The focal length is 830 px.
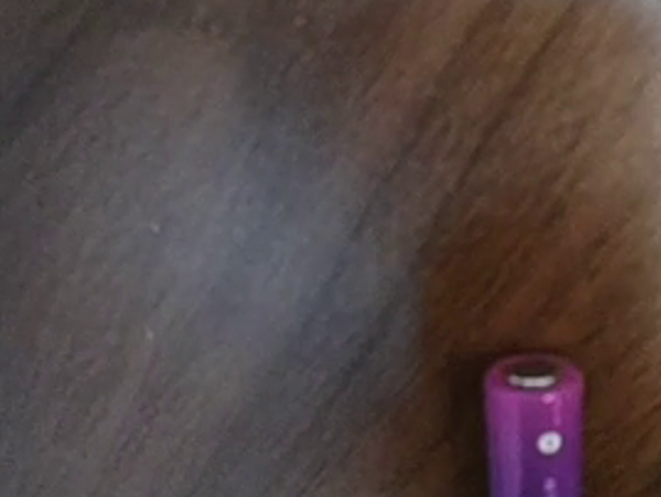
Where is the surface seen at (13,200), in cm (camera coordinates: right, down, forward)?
(-4.0, -0.5, 9.9)

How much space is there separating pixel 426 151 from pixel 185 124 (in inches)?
1.06

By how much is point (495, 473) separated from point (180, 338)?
4.0 cm

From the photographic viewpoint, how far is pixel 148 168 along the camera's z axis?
3.67 inches

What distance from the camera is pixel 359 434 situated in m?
0.10

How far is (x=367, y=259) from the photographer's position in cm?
9.0

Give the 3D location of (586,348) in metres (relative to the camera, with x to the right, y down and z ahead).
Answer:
(0.028, 0.011, 0.087)

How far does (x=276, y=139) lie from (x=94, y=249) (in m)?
0.03

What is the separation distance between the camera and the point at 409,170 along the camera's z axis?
0.282ft

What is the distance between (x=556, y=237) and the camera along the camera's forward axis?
0.08m

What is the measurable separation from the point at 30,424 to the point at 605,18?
0.295 ft

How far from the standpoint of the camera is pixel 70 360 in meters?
0.10

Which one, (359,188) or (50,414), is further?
(50,414)

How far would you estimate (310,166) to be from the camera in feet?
0.29

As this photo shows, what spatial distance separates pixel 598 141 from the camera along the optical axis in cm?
8.0

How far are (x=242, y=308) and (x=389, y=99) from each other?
0.03 metres

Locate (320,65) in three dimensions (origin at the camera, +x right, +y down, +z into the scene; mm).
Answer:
(-1, -19, 85)

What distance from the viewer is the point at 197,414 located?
102 millimetres
